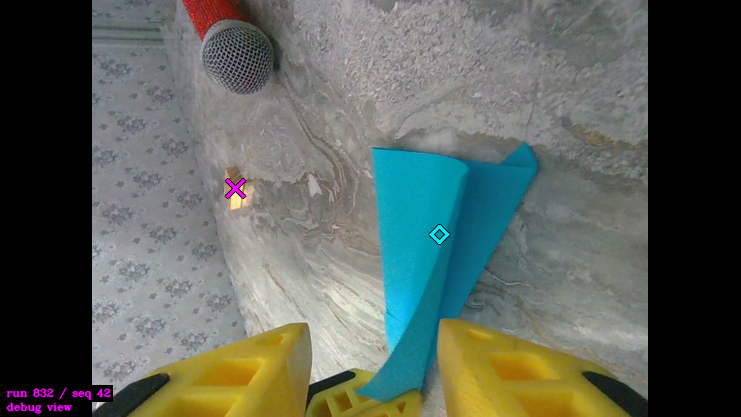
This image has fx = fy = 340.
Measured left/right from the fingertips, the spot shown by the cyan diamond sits 0.030 m to the right.
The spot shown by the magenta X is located 0.385 m from the end effector's fingertips.
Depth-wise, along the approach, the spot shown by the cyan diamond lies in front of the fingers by 0.064 m.
